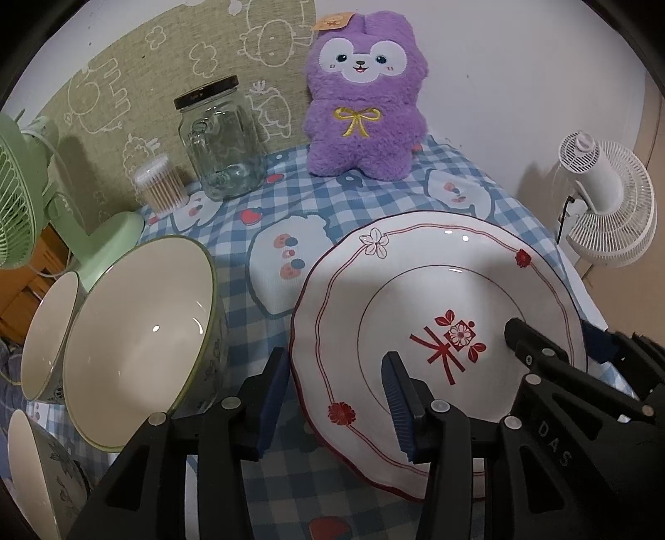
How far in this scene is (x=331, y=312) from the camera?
140 millimetres

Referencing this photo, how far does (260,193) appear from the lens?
10.45 inches

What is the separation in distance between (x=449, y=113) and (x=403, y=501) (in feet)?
1.55

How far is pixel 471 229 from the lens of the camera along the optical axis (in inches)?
6.32

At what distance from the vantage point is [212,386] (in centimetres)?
9.9

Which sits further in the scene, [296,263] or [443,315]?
[296,263]

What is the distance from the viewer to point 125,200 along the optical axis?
0.29 meters

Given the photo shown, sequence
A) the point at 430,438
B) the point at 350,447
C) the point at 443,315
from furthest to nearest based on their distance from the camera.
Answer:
1. the point at 443,315
2. the point at 350,447
3. the point at 430,438

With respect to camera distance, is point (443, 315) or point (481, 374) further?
point (443, 315)

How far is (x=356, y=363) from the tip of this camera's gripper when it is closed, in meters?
0.01

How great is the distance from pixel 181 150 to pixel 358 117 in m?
0.25

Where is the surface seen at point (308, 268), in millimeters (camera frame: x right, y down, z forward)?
(-20, -16, 190)

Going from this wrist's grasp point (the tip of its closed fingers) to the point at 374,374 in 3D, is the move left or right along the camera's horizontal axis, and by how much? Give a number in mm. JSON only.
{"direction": "right", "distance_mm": 22}

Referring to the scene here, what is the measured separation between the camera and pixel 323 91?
0.661ft

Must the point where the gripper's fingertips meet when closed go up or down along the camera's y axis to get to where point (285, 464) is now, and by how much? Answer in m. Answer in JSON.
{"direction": "down", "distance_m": 0.059}

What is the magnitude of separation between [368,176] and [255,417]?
25.7 centimetres

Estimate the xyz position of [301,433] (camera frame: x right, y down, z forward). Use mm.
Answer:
(-19, 78, 123)

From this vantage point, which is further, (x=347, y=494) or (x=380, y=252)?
(x=380, y=252)

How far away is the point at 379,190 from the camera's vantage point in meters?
0.24

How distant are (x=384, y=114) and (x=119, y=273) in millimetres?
259

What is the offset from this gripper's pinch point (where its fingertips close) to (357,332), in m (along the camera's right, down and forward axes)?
(0.013, -0.010, 0.017)

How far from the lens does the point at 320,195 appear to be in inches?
9.66

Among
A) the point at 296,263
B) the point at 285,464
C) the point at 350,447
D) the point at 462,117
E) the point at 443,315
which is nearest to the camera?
the point at 350,447

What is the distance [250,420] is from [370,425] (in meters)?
0.06

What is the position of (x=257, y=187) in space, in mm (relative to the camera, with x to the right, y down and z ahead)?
(-92, -120, 273)

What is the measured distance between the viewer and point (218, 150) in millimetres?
212

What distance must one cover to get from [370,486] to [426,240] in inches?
6.15
